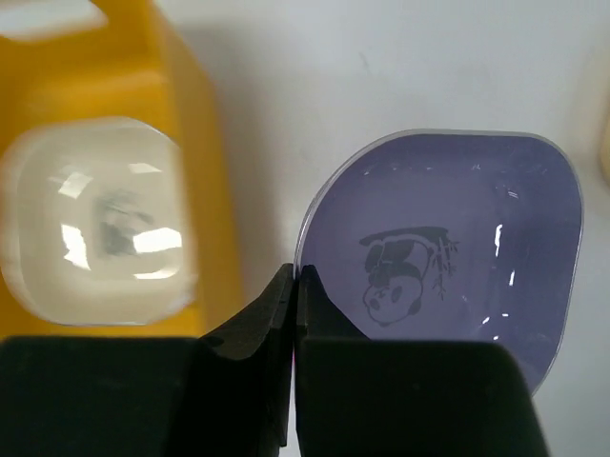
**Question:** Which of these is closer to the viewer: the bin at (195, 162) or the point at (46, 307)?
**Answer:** The bin at (195, 162)

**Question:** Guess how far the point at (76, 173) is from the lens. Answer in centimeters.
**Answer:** 28.6 cm

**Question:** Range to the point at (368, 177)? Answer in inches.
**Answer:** 6.3 in

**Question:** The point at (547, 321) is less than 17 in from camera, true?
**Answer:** Yes

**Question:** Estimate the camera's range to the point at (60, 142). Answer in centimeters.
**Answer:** 27.2 cm

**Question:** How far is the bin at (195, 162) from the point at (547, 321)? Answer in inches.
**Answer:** 8.2 in

